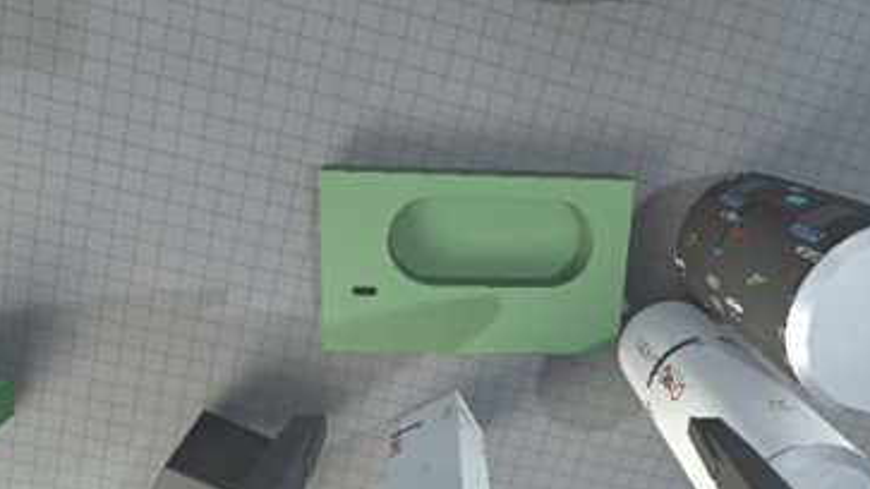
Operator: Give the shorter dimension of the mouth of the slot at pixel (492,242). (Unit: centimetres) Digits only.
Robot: 4.5
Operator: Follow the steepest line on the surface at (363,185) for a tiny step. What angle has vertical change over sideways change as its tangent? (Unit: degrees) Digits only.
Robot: 1
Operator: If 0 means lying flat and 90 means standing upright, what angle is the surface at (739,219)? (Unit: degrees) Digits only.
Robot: 90
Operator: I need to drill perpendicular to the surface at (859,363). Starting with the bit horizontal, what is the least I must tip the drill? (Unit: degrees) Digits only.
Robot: 90
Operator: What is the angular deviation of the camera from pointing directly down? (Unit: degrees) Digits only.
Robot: 16
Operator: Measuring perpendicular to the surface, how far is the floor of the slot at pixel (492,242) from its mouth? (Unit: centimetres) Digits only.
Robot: 1.5
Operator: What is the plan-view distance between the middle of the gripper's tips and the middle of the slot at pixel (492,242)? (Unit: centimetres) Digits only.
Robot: 1.8
